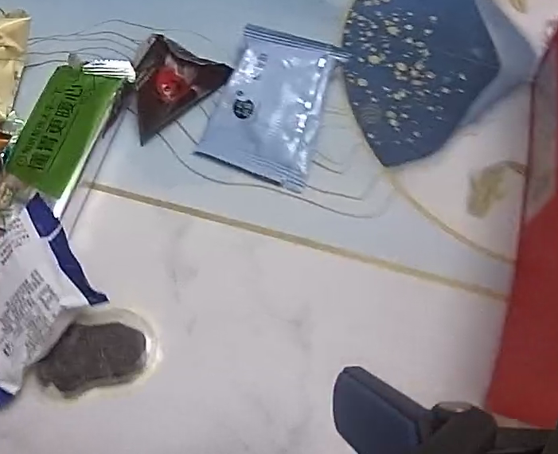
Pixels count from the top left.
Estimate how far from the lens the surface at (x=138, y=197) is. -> About 30.5 centimetres
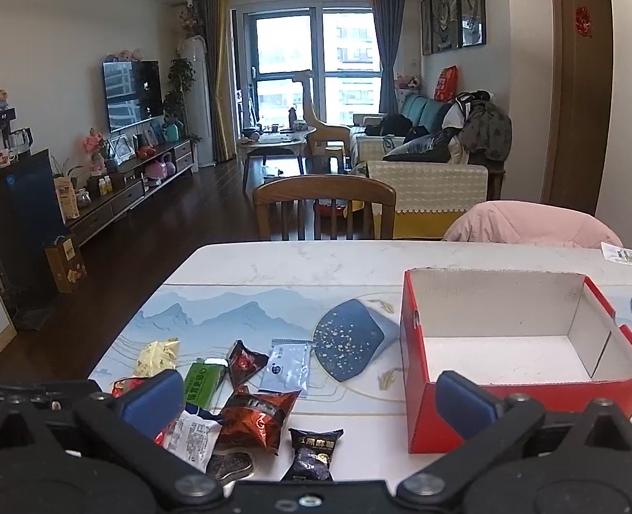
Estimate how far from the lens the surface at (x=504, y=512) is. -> About 4.4 centimetres
